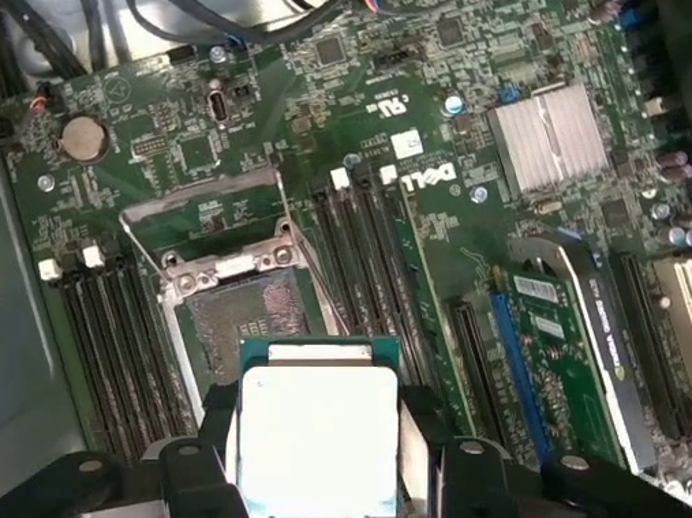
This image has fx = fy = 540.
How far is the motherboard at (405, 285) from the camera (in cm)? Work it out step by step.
Actual size ~ 31.3 cm
Opposite edges: (68, 378), (690, 207)
Apparent size = sqrt((690 - 68)**2 + (378 - 207)**2) = 645 px
Distance = focal length * actual size / apparent size = 540 * 31.3 / 645 = 26.2 cm
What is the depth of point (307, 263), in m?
0.257
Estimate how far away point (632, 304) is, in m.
0.253
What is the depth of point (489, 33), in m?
0.263
